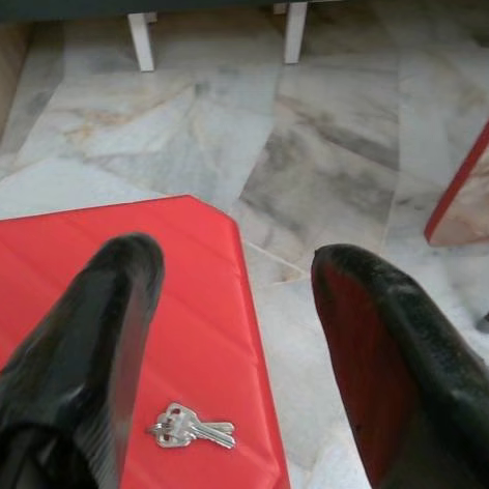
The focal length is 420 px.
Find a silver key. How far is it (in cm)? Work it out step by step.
Pixel: (191, 427)
Edge pixels: (152, 425), (233, 426)
Size in pixels = √((233 - 152)² + (426 - 425)²) = 81 px
Real size ≈ 5.1 cm
Distance from the camera = focal length · real size / size in pixels = 420 · 5.1 / 81 = 26.4 cm
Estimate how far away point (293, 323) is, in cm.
73.8
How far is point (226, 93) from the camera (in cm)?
106.7
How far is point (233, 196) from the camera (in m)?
0.894
